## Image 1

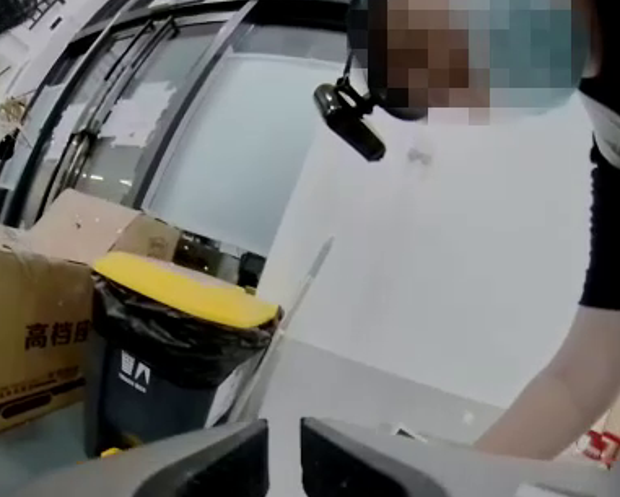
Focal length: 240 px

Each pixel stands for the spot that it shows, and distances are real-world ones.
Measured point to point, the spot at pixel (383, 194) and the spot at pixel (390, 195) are 2.8 centimeters apart.
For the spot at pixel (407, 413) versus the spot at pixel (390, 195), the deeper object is the spot at pixel (390, 195).
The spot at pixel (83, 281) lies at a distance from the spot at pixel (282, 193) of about 90.5 centimeters.
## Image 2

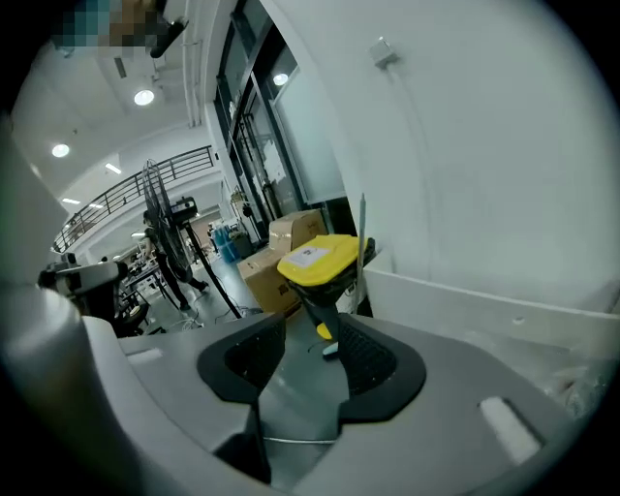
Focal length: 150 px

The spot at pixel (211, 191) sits 419.4 centimeters from the camera.
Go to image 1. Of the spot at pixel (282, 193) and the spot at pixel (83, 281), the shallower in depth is the spot at pixel (83, 281).
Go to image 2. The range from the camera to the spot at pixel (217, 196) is 436.9 centimeters.
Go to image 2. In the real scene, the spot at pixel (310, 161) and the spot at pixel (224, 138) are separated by 354.0 centimeters, point to point.
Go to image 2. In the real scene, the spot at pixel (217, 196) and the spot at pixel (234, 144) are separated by 254.6 centimeters, point to point.
